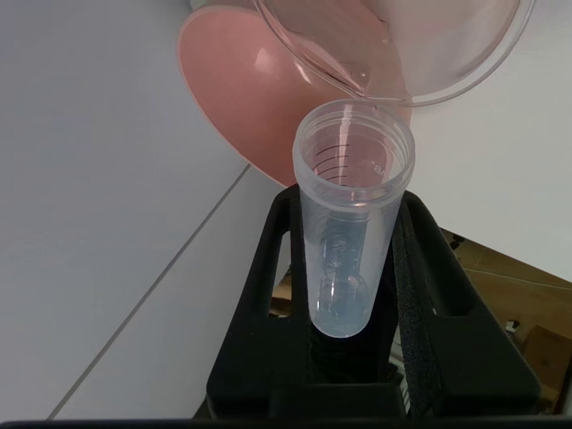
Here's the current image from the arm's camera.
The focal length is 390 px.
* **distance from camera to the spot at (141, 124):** 31.7 centimeters.
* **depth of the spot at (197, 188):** 40.3 centimeters.
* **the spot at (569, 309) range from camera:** 157.1 centimeters.
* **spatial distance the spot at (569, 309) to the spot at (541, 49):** 184.6 centimeters.
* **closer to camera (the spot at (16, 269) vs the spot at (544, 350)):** The spot at (16, 269).
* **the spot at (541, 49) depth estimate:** 18.0 centimeters.
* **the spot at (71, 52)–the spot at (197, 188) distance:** 17.5 centimeters.
